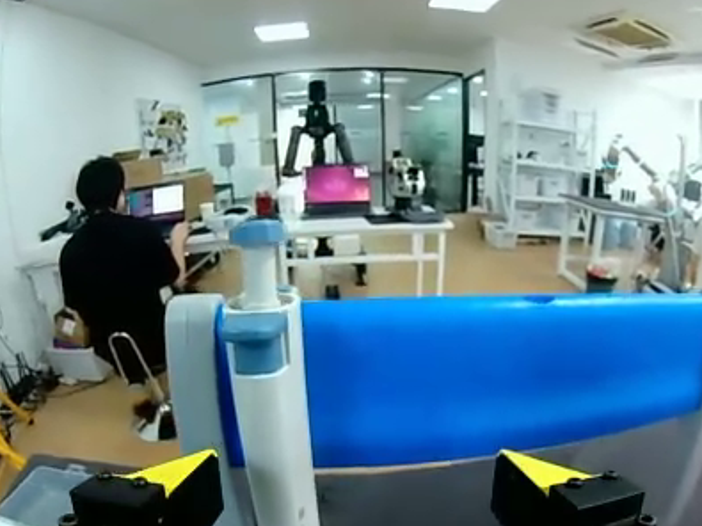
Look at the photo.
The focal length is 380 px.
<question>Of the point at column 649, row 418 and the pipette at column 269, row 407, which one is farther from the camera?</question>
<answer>The point at column 649, row 418, I'd say.</answer>
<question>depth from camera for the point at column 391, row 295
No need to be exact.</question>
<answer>It's about 2.8m away.</answer>
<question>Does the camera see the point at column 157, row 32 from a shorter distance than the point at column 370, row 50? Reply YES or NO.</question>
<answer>YES.</answer>
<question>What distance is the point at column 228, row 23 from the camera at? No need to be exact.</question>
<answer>3.4m from the camera.</answer>
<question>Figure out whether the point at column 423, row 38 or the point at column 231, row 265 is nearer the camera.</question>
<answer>The point at column 231, row 265 is nearer.</answer>
